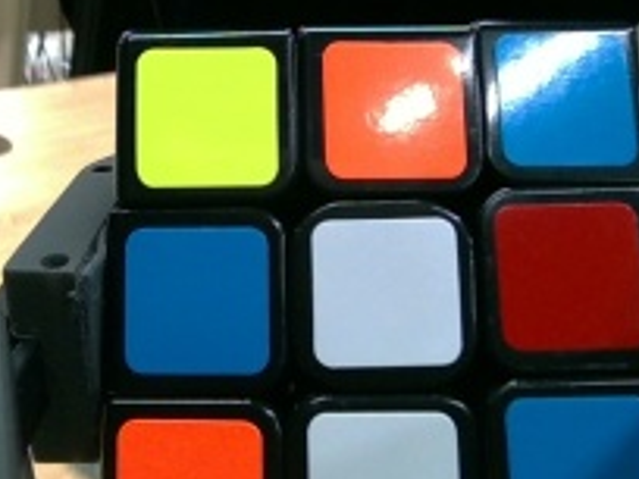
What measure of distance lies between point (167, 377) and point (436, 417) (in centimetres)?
3.1

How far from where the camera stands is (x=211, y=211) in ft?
0.27

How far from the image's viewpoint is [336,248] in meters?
0.08

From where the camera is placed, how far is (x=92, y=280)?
77mm

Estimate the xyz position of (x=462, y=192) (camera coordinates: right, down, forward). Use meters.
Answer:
(0.017, -0.006, 0.081)

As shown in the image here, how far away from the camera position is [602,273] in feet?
0.26

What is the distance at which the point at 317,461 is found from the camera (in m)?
0.08

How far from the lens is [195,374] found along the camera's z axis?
8.0cm

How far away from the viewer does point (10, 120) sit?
0.51 m

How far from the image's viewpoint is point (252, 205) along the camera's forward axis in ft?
0.27

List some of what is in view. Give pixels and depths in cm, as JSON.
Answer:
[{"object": "cube", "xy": [383, 289], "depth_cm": 8.0}]

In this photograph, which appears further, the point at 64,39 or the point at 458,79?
the point at 64,39

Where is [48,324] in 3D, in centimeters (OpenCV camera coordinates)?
(-3.0, 0.9, 7.5)

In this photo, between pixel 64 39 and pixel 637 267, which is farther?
pixel 64 39

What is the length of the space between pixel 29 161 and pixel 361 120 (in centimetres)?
43.3
